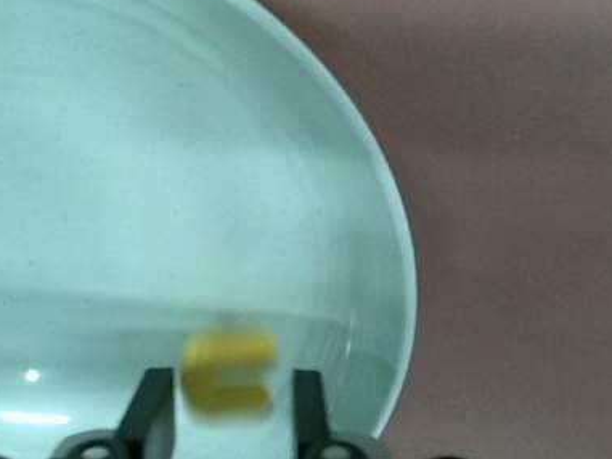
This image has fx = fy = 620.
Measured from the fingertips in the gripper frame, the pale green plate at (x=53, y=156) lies 2in to the left, 3in up and 0in back.
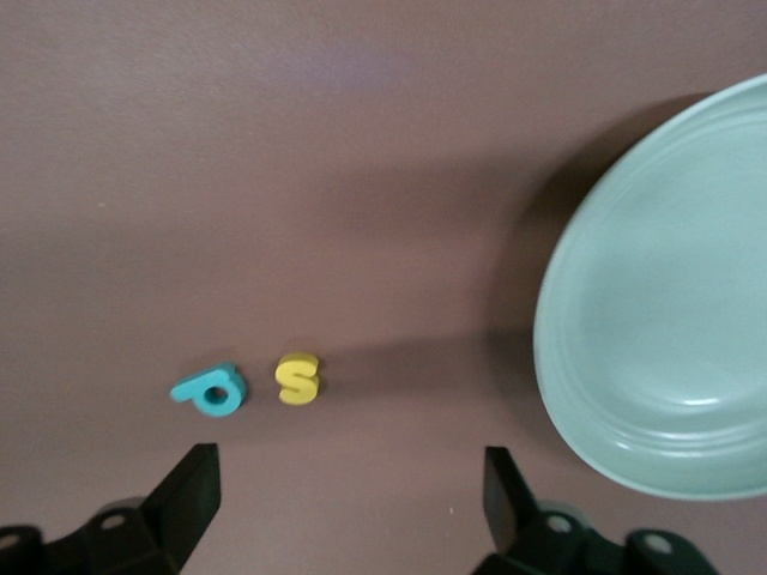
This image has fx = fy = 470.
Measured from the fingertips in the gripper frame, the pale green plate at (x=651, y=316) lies 5in to the right, 2in up and 2in forward.
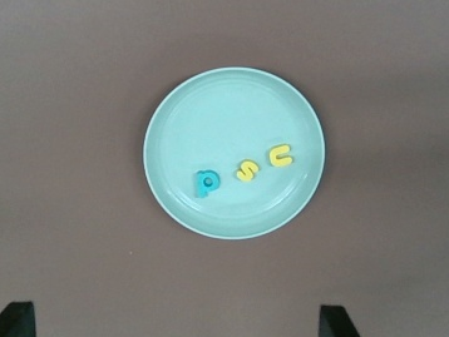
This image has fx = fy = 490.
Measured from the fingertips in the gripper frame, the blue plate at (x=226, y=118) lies 1in to the right, 2in up and 15in forward.
